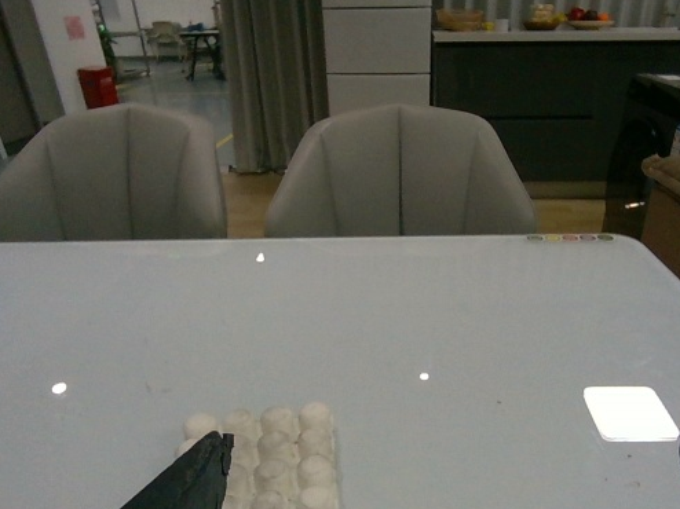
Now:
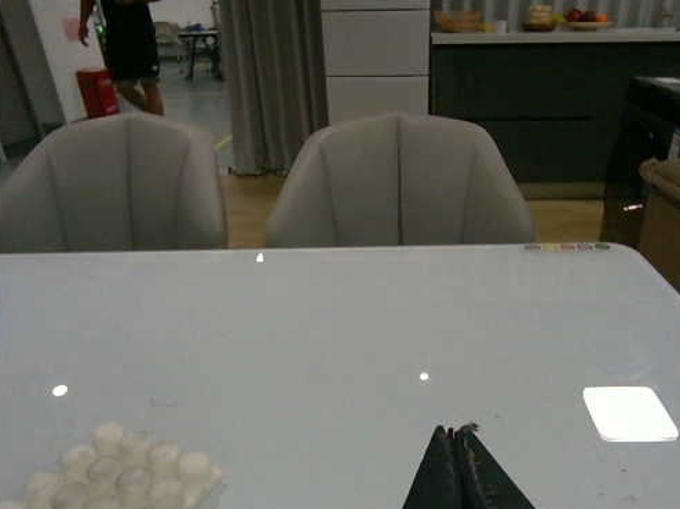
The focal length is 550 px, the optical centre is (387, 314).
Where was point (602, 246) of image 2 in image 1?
[605, 237]
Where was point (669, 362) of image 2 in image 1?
[674, 350]
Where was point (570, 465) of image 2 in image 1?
[574, 451]
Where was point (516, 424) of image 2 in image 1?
[519, 410]
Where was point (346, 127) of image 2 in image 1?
[346, 118]
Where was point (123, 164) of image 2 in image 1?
[122, 154]
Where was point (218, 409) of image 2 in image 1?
[215, 394]
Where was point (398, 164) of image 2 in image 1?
[399, 155]
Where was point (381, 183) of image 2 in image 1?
[382, 174]
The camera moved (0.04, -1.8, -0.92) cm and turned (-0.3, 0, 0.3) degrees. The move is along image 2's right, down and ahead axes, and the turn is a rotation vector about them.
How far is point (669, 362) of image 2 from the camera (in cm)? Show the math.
Same point in image 1: (674, 350)
Lens distortion: small
With the camera's turn undone = (674, 350) rotated by (0.3, 0, -0.3) degrees = (674, 346)
Parallax in y = 346 − 362 = -16 px
Pixels from centre = 346 − 314 = 32 px
Depth = (focal length × move down − pixels from centre × move ahead) ÷ parallax = (550 × (-1.8) − 32 × (-0.92)) ÷ (-16) = (-990 − (-29.44)) ÷ (-16) = -960.56 ÷ (-16) = 60.0 cm
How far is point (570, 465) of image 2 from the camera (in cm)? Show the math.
Same point in image 1: (574, 451)
Lens distortion: small
With the camera's turn undone = (574, 451) rotated by (0.3, 0, -0.3) degrees = (574, 447)
Parallax in y = 447 − 465 = -18 px
Pixels from centre = 447 − 314 = 133 px
Depth = (focal length × move down − pixels from centre × move ahead) ÷ parallax = (550 × (-1.8) − 133 × (-0.92)) ÷ (-18) = (-990 − (-122.36)) ÷ (-18) = -867.64 ÷ (-18) = 48.2 cm
